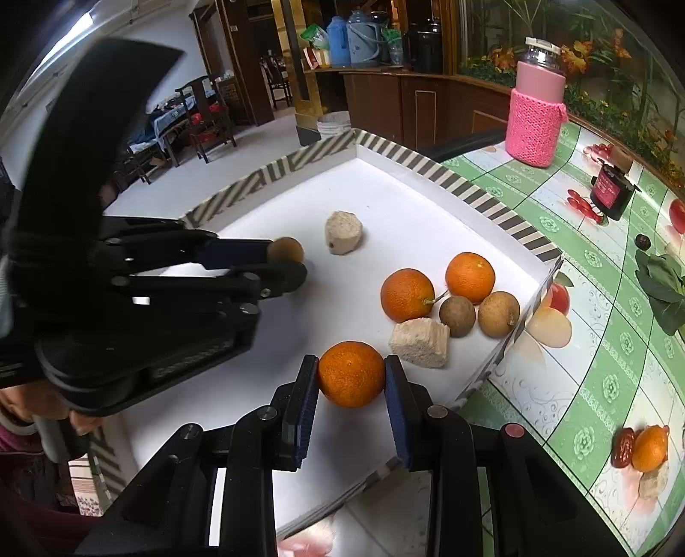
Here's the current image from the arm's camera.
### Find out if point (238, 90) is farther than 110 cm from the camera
Yes

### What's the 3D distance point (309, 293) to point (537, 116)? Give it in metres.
~0.339 m

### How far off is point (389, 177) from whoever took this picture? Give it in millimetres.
~231 mm

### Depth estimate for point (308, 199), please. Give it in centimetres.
~22.4 cm

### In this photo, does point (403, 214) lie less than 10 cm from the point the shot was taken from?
No

